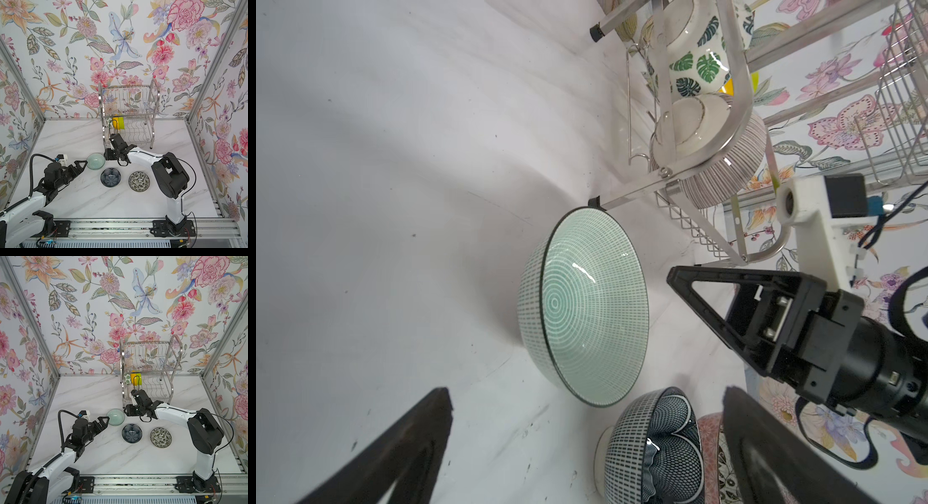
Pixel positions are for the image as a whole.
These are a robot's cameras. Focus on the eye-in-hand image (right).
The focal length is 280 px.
Report the depth value at the pink ribbed bowl near 727,174.
[1] 51.0 centimetres
[2] 25.5 centimetres
[3] 12.7 centimetres
[4] 6.4 centimetres
[2]
Report the depth value at the point at 910,435.
[1] 2.4 centimetres
[2] 18.8 centimetres
[3] 9.5 centimetres
[4] 4.8 centimetres
[2]
Report the depth value at the point at 670,147.
[1] 25.4 centimetres
[2] 41.2 centimetres
[3] 15.6 centimetres
[1]
Report the depth value at the point at 462,254.
[1] 16.8 centimetres
[2] 30.9 centimetres
[1]
